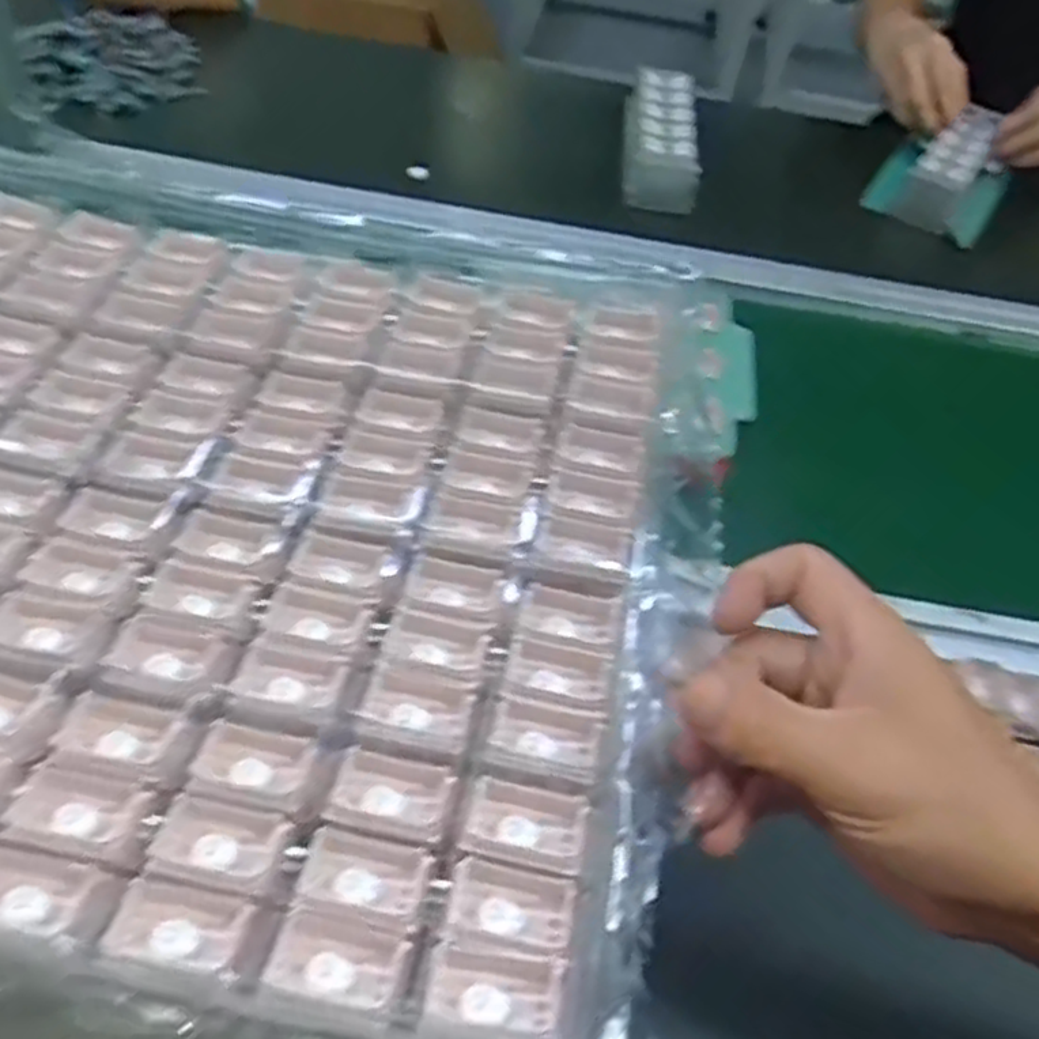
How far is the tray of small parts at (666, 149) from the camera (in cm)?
85.9
